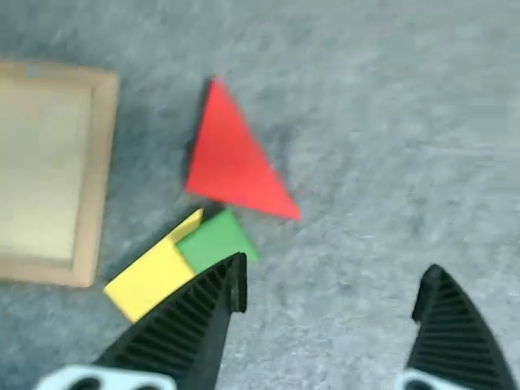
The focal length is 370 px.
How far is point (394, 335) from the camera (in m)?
0.224
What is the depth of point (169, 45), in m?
0.216
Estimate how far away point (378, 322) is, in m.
0.223
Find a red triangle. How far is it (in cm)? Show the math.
Pixel: (231, 162)
Edges: (186, 190), (261, 145)
Span in the image = √((261 - 186)² + (190 - 145)²) = 87 px
True span ≈ 5.1 cm
Distance from the camera = focal length × true span / span in the image = 370 × 5.1 / 87 = 21.7 cm
